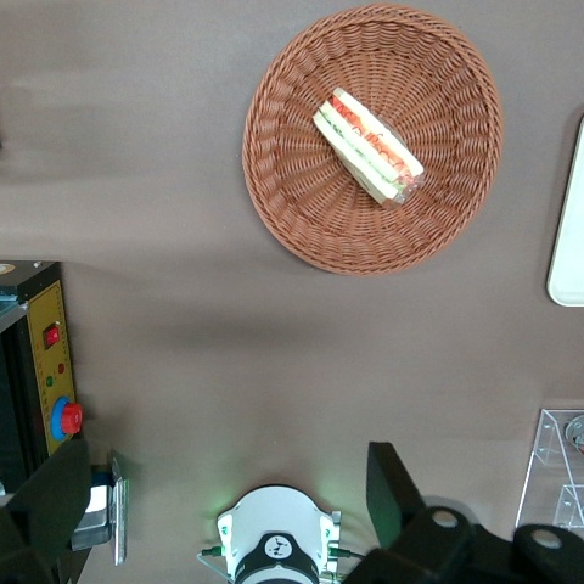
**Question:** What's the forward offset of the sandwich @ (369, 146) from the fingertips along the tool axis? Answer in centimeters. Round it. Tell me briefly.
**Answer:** Depth-wise, along the approach, the sandwich @ (369, 146) lies in front of the fingers by 37 cm.

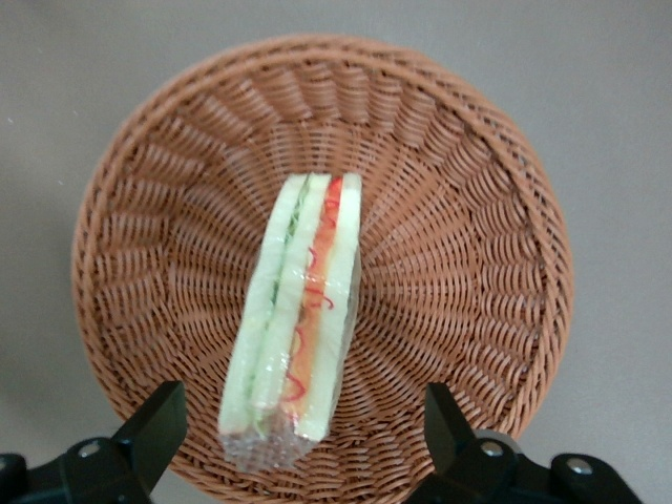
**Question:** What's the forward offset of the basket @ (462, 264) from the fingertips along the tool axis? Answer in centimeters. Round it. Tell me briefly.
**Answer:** Depth-wise, along the approach, the basket @ (462, 264) lies in front of the fingers by 11 cm.

